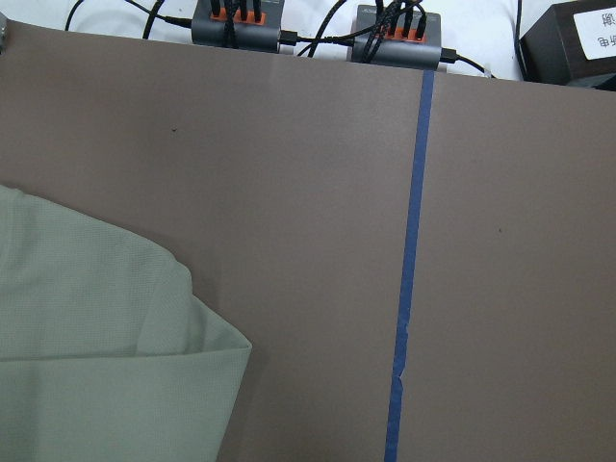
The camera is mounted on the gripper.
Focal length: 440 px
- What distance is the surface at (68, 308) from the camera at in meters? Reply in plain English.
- Somewhere near 0.370 m.
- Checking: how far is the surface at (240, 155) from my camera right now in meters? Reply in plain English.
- About 0.386 m from the camera.
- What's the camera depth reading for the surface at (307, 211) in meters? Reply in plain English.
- About 0.382 m from the camera.
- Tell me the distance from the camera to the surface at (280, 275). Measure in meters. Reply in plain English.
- I'd say 0.376 m.
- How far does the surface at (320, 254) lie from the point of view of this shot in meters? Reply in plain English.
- The camera is 0.379 m from the surface at (320, 254).
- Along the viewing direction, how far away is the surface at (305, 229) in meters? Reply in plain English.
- I'd say 0.381 m.
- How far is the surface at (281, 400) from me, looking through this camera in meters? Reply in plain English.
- Depth: 0.365 m.
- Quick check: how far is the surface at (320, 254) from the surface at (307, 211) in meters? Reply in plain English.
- Just about 0.039 m.
